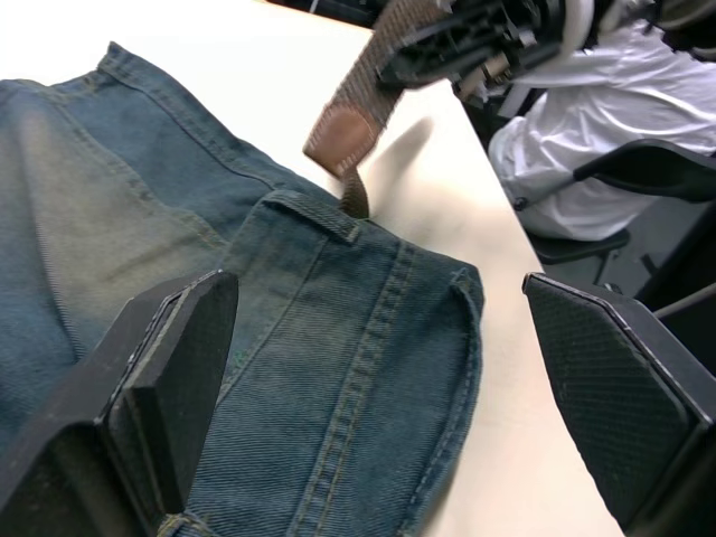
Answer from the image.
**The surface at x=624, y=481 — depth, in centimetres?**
7 centimetres

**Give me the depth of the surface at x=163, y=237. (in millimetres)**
261 millimetres

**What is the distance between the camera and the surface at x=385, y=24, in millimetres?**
240 millimetres

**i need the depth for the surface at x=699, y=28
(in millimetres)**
262 millimetres

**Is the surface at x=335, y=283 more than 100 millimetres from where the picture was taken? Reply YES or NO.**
YES

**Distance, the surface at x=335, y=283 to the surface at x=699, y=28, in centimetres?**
27 centimetres

